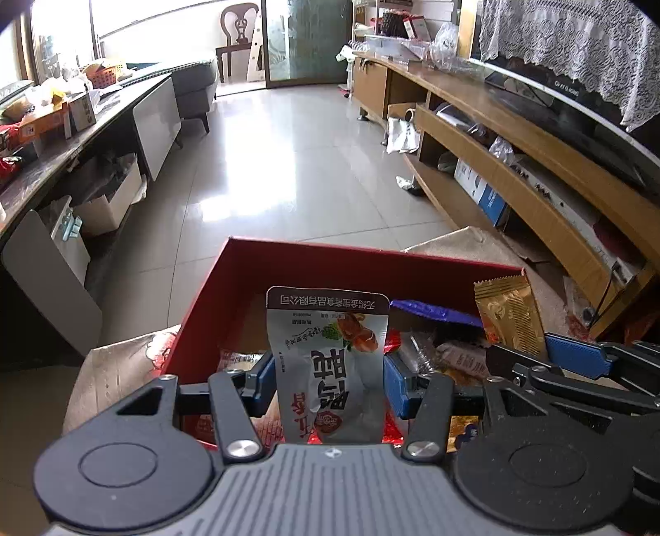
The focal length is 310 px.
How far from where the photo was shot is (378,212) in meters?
0.872

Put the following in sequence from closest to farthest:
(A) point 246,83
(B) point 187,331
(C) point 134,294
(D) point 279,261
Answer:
(B) point 187,331
(D) point 279,261
(C) point 134,294
(A) point 246,83

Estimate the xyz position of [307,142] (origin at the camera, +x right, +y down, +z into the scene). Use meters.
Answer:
(-0.108, -0.631, 1.231)

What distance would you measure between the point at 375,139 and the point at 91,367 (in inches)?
52.83

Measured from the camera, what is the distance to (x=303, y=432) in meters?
0.131

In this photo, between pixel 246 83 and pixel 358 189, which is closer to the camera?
pixel 358 189

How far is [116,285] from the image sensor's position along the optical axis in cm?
65.9

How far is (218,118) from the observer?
152.1 cm

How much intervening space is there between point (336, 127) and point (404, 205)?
73.4 centimetres

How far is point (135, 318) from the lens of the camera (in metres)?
0.600

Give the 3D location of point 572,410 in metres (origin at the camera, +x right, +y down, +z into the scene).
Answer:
(0.077, 0.040, 0.070)

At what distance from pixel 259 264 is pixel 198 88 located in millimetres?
1389

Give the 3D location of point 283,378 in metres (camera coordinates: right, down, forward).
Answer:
(-0.023, 0.042, 0.136)

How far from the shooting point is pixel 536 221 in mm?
416

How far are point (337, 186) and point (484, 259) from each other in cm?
71.6

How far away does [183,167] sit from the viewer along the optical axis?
108.9cm

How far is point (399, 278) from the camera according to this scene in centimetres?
26.9

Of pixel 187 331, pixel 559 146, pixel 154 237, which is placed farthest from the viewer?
pixel 154 237

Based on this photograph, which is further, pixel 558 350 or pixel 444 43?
pixel 444 43

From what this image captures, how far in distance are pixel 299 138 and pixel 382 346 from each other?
132.5cm

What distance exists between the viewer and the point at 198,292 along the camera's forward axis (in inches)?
8.84

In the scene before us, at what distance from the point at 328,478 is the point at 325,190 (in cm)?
97.0
